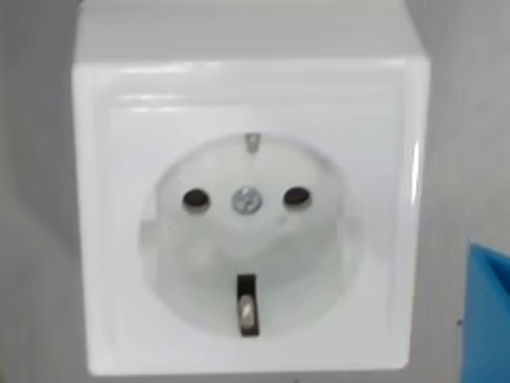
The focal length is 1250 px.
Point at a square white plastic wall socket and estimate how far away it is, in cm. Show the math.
Location: (252, 121)
Opposite edges: (79, 185), (421, 178)
Apparent span = sqrt((421 - 79)^2 + (185 - 178)^2) = 342 px
True span: about 6.0 cm
Depth = focal length * true span / apparent span = 1250 * 6.0 / 342 = 21.9 cm
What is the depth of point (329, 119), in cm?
21.4
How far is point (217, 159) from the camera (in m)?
0.23
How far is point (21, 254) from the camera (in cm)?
27.7
